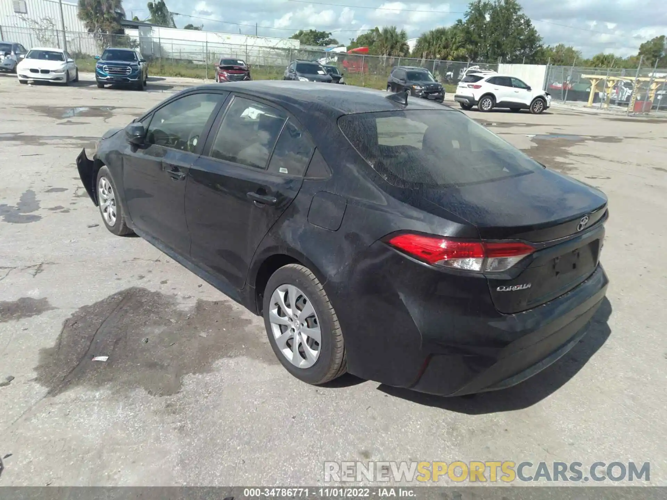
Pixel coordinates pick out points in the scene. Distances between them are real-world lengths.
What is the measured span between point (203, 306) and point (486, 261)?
2.39 m

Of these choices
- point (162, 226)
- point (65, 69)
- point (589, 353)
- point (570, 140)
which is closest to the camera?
point (589, 353)

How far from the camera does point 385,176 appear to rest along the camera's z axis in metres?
2.59

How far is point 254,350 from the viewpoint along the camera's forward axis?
3371 millimetres

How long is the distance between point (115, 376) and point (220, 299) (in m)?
1.15

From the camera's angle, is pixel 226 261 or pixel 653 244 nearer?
pixel 226 261

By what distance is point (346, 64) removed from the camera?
1540 inches

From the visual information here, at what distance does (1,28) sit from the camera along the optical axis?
131ft

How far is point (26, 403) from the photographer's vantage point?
2.76 m

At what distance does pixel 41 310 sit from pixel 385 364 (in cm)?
270

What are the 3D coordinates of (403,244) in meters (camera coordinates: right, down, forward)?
(0.33, -0.03, 2.36)

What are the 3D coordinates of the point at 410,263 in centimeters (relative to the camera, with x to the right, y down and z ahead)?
(36, 6, 234)

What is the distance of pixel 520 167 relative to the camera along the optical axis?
322 cm

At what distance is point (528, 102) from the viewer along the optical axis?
2342 centimetres

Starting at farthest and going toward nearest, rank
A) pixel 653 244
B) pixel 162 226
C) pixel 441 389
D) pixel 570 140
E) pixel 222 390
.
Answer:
pixel 570 140, pixel 653 244, pixel 162 226, pixel 222 390, pixel 441 389

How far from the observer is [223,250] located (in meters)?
3.44

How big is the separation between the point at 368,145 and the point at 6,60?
33318 millimetres

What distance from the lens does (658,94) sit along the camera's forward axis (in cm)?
2738

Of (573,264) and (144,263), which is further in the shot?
(144,263)

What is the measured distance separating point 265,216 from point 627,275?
3736 mm

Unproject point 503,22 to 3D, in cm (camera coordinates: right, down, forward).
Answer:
(1902, -2546, 5559)

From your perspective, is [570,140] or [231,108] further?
[570,140]

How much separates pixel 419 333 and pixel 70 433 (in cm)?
186
